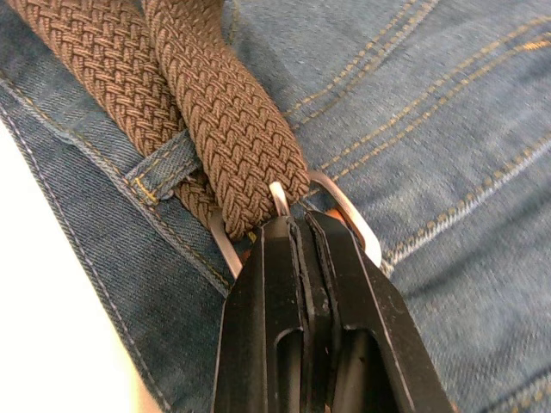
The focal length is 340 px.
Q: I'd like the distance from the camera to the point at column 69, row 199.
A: 119 mm
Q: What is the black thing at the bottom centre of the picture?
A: It is the black fingers of the gripper, close together.
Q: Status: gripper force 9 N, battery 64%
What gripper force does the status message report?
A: 9 N
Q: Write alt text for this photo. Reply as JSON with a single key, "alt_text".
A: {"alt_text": "Close-up of black gripper fingers at the metal buckle of a brown woven belt on blue jeans"}
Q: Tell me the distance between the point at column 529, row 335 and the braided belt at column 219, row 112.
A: 116 mm
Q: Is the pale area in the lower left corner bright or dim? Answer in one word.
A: Bright
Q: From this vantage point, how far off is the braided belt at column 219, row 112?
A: 101 mm
